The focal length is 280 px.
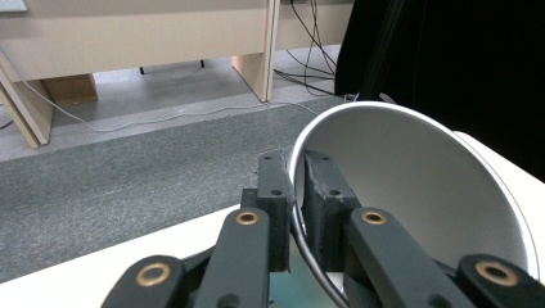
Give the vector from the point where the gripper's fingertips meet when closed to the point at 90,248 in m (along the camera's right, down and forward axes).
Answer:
(-0.649, 0.324, 0.859)

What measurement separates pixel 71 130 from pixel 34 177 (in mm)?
334

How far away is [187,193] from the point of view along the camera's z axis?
1190mm

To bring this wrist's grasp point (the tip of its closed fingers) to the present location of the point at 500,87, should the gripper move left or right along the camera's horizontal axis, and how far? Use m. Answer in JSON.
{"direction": "right", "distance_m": 0.828}

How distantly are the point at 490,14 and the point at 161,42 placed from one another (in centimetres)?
131.8

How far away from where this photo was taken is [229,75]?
6.579 feet

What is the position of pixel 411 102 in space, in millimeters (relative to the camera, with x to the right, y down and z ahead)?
(694, -261, 1384)

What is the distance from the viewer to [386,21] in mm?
1268

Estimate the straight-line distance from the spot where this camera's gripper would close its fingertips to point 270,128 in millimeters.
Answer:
1456

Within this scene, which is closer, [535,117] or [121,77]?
[535,117]

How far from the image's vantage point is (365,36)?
136.7 centimetres

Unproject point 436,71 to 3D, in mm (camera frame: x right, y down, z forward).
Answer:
(719, -365, 1216)

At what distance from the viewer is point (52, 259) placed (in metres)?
0.93

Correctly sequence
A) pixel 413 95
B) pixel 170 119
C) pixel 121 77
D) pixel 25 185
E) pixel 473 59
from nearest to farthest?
1. pixel 473 59
2. pixel 25 185
3. pixel 413 95
4. pixel 170 119
5. pixel 121 77

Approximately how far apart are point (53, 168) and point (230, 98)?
989mm

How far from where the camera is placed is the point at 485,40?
1008 mm

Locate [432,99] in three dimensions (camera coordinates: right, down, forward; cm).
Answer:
(73.9, -25.4, 128.2)

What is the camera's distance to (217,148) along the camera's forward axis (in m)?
1.42

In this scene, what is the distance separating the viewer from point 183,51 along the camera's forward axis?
136.2cm

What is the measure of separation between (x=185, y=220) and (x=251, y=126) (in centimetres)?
67.1

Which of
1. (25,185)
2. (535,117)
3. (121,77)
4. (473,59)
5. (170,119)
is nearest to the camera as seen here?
(535,117)

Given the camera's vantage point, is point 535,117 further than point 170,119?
No

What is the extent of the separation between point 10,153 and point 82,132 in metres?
0.29

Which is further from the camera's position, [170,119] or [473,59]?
[170,119]

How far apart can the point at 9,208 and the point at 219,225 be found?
118.2cm

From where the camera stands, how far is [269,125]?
1.59 metres

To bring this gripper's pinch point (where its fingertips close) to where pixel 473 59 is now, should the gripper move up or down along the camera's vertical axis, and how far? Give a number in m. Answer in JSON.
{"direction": "up", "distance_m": 0.373}
